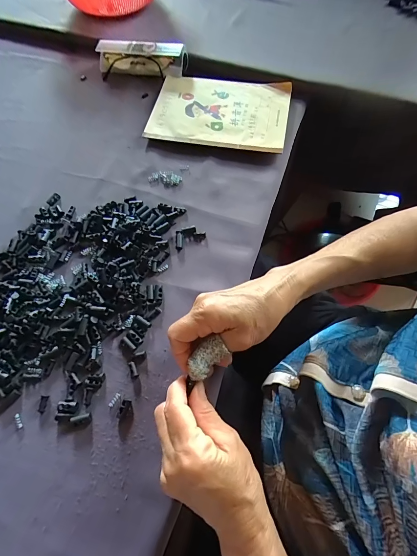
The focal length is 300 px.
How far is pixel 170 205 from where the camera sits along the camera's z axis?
1.292ft

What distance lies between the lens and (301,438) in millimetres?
270

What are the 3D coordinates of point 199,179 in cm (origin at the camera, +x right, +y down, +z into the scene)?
(-1.3, -14.1, 41.7)

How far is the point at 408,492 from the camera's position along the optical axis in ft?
0.618

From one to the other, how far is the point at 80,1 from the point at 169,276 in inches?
23.31

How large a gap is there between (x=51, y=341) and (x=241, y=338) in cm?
21.1

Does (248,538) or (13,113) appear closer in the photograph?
(248,538)

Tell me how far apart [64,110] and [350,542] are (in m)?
0.647

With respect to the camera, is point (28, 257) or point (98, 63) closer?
point (28, 257)

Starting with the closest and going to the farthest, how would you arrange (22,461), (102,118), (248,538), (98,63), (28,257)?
(248,538) < (22,461) < (28,257) < (102,118) < (98,63)

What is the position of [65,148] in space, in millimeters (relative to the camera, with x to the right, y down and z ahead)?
(-216, -196, 448)

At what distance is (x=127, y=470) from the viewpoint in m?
0.283

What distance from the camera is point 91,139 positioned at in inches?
17.90

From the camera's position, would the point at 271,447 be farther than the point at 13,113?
No

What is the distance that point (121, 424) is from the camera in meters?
0.298

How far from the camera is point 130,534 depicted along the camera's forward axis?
0.867 feet

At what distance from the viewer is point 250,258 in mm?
363

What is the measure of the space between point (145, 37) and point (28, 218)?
1.512 feet

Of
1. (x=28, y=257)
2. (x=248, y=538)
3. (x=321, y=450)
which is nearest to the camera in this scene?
(x=248, y=538)

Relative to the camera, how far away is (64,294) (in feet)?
1.149

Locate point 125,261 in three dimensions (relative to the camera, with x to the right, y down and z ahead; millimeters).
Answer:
(-98, -20, 357)

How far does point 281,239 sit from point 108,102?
49.9 centimetres

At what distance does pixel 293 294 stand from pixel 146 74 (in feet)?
1.581
